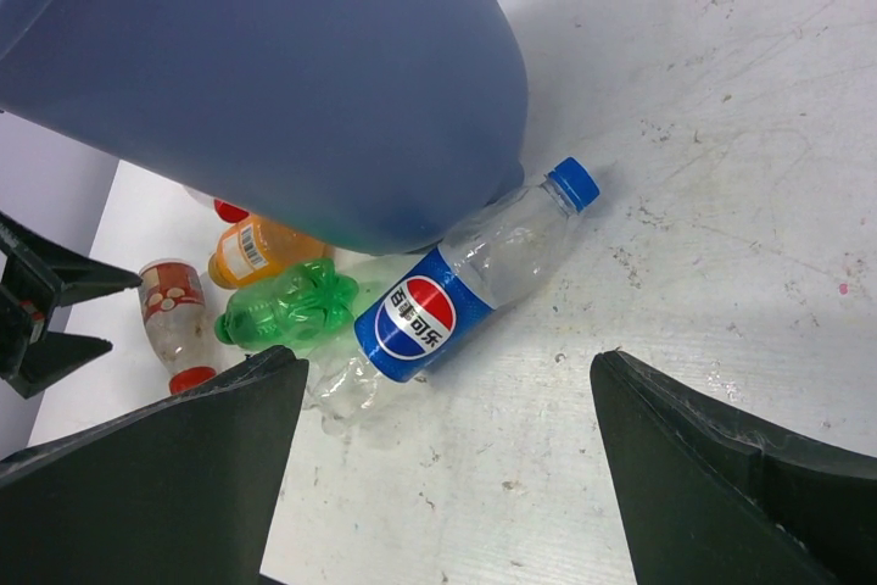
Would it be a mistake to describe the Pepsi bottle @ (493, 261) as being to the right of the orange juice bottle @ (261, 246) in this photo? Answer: no
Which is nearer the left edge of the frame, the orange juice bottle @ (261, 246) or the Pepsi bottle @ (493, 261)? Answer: the orange juice bottle
